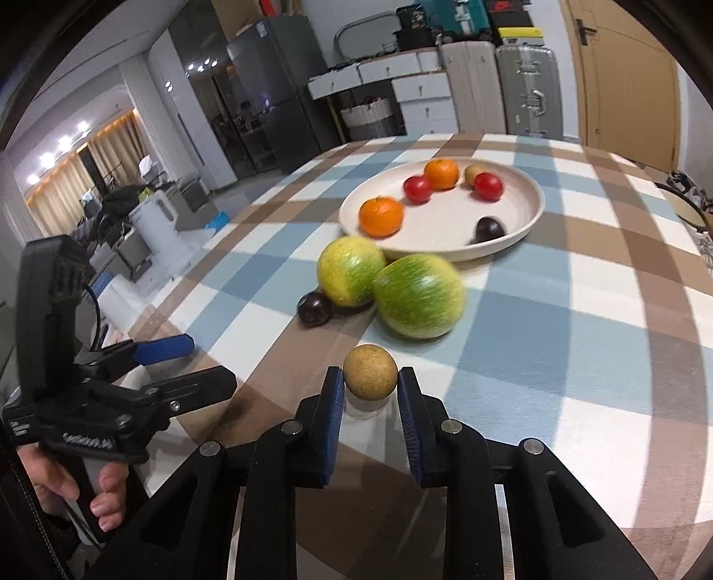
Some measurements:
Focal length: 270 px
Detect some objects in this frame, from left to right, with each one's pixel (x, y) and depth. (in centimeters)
1. white plastic pitcher: [155, 218]; 79.0 cm
2. dark purple grape: [314, 309]; 18.8 cm
3. white drawer cabinet: [332, 82]; 135.8 cm
4. yellow green lemon: [348, 268]; 17.0 cm
5. white drawer cabinet: [417, 129]; 148.6 cm
6. red cherry tomato: [418, 189]; 26.0 cm
7. yellow green lemon: [421, 296]; 13.8 cm
8. white drawer cabinet: [436, 85]; 117.8 cm
9. white drawer cabinet: [440, 109]; 130.4 cm
10. white round plate: [444, 225]; 23.8 cm
11. dark purple grape: [487, 229]; 18.4 cm
12. red cherry tomato: [488, 185]; 23.4 cm

